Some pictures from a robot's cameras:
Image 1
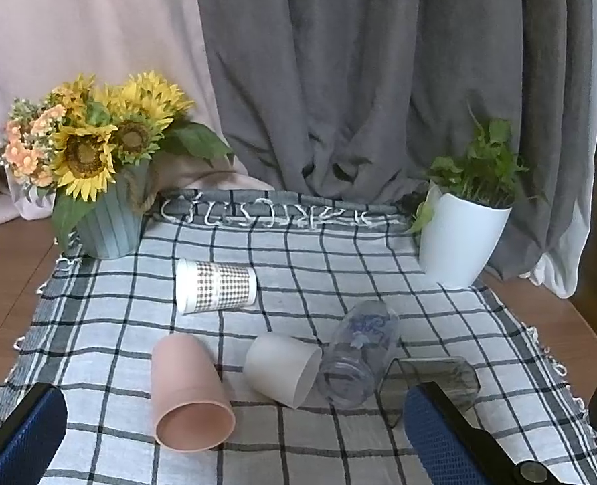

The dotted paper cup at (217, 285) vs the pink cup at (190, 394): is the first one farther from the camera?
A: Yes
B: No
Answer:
A
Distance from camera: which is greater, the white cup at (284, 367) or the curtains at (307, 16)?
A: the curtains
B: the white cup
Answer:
A
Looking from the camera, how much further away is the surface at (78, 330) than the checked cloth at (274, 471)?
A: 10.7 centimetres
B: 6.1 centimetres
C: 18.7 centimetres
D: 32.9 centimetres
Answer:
A
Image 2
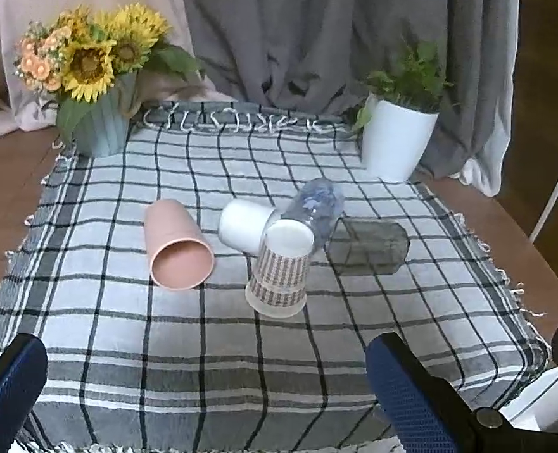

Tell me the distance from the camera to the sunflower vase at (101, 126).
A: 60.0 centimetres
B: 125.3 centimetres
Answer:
A
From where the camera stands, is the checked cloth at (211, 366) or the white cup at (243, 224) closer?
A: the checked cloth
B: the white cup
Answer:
A
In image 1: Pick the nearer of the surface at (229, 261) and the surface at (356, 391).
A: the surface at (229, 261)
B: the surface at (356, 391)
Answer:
B
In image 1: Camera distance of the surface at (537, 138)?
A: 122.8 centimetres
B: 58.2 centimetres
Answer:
B
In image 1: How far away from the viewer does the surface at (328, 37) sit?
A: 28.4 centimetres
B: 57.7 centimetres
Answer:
B
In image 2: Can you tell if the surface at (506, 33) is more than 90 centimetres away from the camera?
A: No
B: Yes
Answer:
A
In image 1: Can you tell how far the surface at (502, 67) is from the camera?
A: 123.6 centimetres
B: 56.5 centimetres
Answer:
B
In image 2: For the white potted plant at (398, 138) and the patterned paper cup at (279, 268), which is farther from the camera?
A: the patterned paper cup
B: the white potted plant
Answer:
B
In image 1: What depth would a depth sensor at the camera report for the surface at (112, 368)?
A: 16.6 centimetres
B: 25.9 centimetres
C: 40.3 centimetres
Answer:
C
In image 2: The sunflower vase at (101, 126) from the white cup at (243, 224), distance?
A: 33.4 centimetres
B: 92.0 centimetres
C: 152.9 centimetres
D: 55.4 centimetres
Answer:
A
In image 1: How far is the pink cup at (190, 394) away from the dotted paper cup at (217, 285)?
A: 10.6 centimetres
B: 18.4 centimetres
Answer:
B
